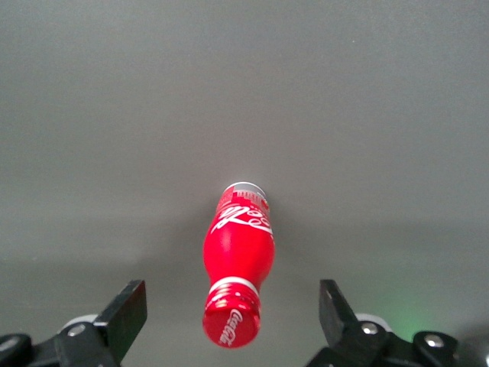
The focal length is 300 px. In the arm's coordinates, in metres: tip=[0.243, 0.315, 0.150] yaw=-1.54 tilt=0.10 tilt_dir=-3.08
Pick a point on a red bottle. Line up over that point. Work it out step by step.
Red bottle: pixel (238, 244)
Going straight down, the gripper lands at: (229, 285)
Offset right in the image ≈ 0.003 m
Offset up in the image ≈ 0.005 m
Image right, in the arm's axes = (cos(yaw), sin(yaw)) = (cos(-1.54), sin(-1.54)) = (0.031, -1.000)
Image up, in the arm's axes = (-sin(yaw), cos(yaw)) = (1.000, 0.031)
Move = offset right × image right + offset up × image up = 0.003 × (0.031, -1.000) + 0.005 × (1.000, 0.031) = (0.005, -0.003) m
New position = tip + move = (0.243, 0.315) + (0.005, -0.003) = (0.248, 0.312) m
Distance to move = √(0.005² + (-0.003)²) = 0.006 m
Lined up before the move (within 0.02 m)? 0.006 < 0.02, so yes
